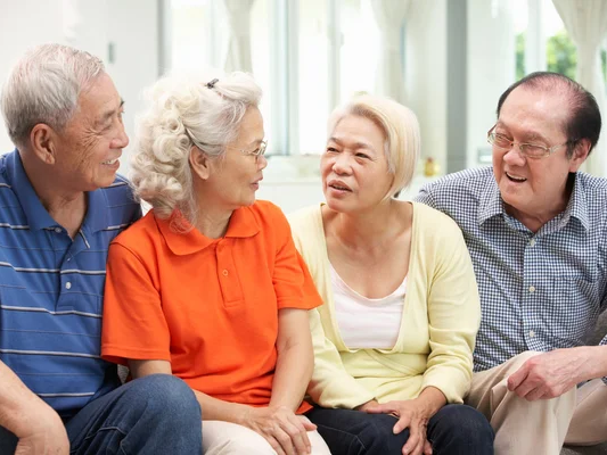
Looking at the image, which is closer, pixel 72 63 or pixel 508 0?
pixel 72 63

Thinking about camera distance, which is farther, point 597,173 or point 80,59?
point 597,173

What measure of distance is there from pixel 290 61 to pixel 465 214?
16.2 ft

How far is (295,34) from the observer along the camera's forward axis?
7101mm

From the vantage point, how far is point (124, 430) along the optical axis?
1.66 meters

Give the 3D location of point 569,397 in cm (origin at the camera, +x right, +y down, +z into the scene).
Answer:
(65, 42, 207)

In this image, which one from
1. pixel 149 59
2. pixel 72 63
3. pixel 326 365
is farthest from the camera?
pixel 149 59

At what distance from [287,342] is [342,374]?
7.3 inches

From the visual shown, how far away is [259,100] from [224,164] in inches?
7.3

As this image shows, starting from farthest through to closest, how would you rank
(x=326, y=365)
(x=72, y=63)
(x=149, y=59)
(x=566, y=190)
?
(x=149, y=59) → (x=566, y=190) → (x=326, y=365) → (x=72, y=63)

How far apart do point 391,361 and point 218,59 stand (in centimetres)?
517

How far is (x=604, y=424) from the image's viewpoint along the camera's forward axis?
2486 millimetres

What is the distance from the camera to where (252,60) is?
703 centimetres

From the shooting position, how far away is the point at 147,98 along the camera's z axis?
201 cm

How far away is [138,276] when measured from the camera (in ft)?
6.12

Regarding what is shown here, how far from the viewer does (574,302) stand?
7.76ft

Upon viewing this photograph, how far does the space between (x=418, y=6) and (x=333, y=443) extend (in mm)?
5921

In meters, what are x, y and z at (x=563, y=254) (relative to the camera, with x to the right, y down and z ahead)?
(0.73, 0.07, 2.37)

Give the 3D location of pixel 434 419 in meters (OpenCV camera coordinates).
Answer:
(0.31, 0.46, 2.02)

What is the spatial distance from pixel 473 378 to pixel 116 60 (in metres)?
4.80

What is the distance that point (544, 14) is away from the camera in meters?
7.55

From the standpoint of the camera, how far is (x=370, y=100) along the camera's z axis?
220cm

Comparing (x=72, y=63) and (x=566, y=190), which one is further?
(x=566, y=190)
